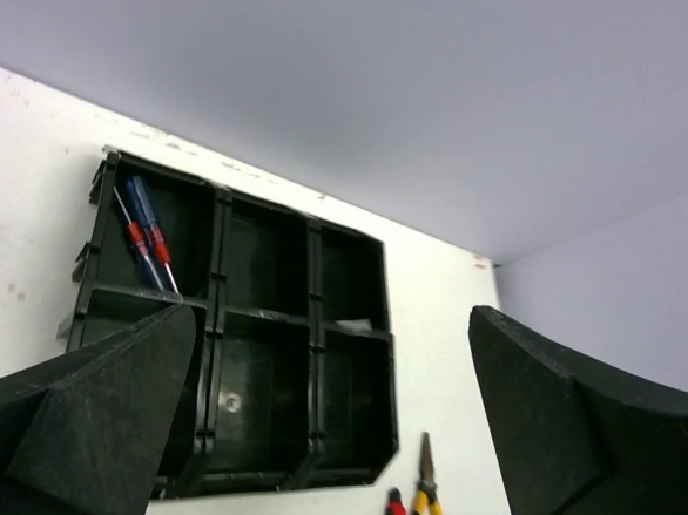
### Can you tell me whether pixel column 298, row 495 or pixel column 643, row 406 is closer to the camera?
Pixel column 643, row 406

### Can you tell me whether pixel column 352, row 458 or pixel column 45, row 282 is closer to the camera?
Pixel column 45, row 282

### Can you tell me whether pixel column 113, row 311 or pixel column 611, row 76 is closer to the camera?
Pixel column 113, row 311

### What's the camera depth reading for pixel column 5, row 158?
About 0.473 meters

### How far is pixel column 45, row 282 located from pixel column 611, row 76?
About 0.672 meters

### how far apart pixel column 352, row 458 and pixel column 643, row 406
About 0.558 meters

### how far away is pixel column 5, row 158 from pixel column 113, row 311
About 0.205 meters

